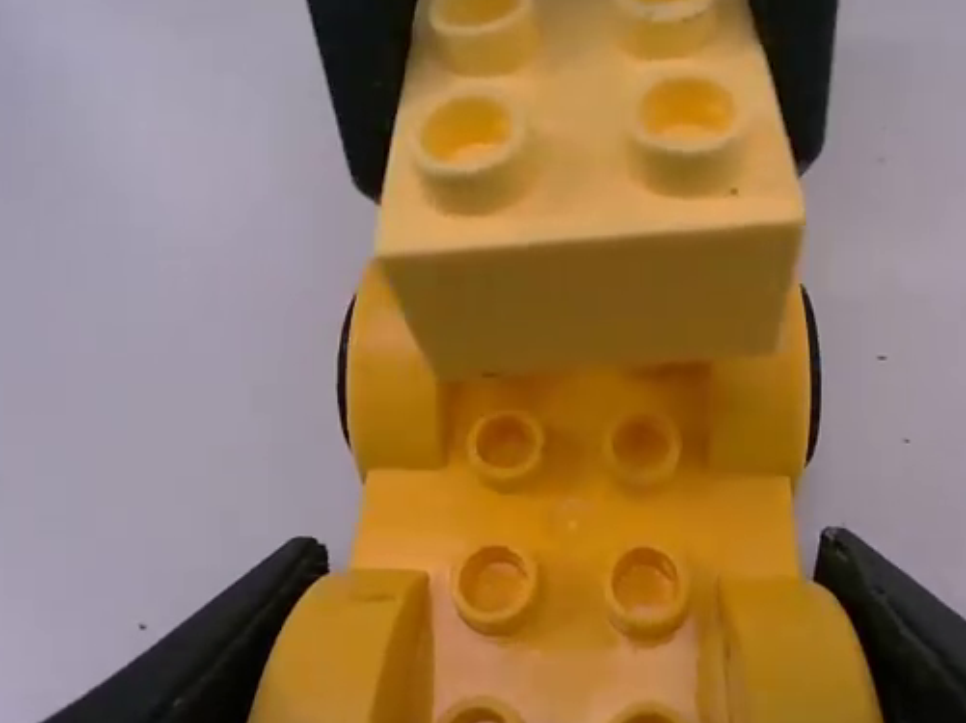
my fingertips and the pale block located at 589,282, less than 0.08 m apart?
Yes.
